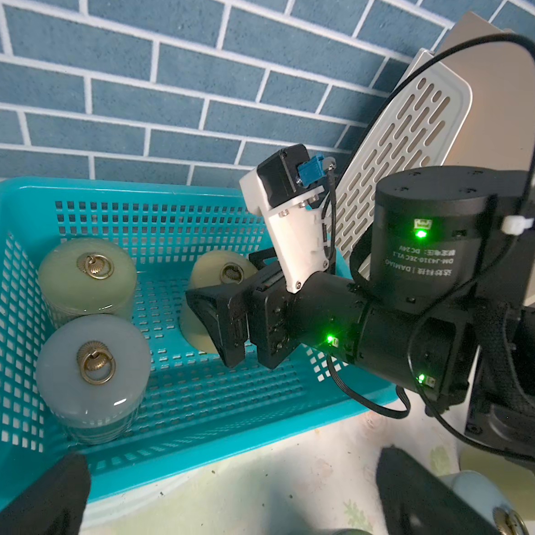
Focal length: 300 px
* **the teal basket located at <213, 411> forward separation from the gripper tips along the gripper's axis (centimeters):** 17.0
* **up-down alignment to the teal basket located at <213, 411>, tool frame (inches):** down by 6.9
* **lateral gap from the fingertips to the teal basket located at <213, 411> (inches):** left by 0.8
